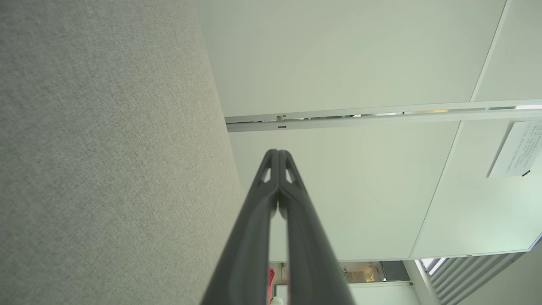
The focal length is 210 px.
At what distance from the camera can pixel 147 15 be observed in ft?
0.726

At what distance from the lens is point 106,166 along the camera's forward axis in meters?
0.167

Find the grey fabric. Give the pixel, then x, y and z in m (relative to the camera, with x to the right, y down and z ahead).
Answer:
(106, 148), at (-0.138, 0.003, 0.168)

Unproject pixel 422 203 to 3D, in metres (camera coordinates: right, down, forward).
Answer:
(0.765, 0.295, 1.023)

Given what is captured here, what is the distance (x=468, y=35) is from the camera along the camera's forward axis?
652 millimetres

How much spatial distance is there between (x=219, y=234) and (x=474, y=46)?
3.218 feet

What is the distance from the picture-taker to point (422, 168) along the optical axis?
927 millimetres

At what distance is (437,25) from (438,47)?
0.074 metres

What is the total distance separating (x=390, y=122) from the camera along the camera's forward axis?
2.727ft

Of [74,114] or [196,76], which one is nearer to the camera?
[74,114]

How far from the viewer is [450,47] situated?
677 mm

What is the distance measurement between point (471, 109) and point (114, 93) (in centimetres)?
110.3

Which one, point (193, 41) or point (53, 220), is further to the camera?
point (193, 41)

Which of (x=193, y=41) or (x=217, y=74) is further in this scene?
(x=217, y=74)

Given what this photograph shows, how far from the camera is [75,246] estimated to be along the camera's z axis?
0.469ft

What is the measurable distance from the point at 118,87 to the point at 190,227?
20.2cm

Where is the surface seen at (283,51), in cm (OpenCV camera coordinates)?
(4.4, -33.3, 72.3)

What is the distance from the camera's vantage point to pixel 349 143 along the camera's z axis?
0.897m
